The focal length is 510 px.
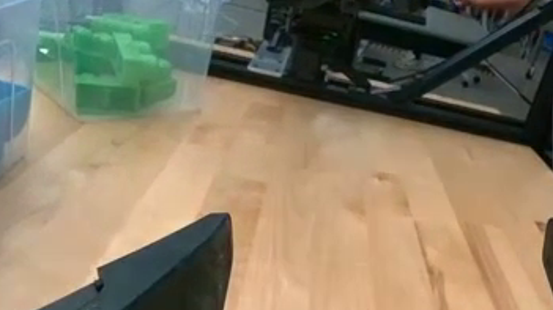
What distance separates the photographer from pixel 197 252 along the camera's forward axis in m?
0.092

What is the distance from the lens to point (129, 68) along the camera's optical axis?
0.551m

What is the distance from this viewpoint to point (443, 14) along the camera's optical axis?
1467 mm

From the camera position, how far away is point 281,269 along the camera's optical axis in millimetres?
379

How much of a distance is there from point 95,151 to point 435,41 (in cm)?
94.9

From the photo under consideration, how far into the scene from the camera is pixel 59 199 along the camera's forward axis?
0.416 meters

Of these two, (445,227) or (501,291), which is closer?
(501,291)

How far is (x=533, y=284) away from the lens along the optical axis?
410 mm

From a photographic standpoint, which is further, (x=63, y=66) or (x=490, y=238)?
(x=63, y=66)

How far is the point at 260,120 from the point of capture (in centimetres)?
63.9

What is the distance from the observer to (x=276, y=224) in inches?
17.11

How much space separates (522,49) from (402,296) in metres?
0.542

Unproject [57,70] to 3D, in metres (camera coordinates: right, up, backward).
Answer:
(-0.219, 0.086, -0.550)

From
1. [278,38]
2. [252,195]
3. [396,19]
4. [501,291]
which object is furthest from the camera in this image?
[396,19]

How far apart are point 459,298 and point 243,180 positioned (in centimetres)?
22.4

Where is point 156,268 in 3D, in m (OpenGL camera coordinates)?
(-0.018, -0.018, -0.084)

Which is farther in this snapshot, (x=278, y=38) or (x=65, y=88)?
(x=278, y=38)

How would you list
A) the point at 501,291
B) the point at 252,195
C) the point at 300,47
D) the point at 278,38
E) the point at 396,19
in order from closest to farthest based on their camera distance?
the point at 501,291 → the point at 252,195 → the point at 300,47 → the point at 278,38 → the point at 396,19

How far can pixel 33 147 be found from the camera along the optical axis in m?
0.481

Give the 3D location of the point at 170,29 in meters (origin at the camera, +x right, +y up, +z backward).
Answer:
(-0.107, 0.131, -0.549)

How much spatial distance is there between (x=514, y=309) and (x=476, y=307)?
0.034 metres

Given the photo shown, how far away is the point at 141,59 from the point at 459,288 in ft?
1.262

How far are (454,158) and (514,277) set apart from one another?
0.255 m
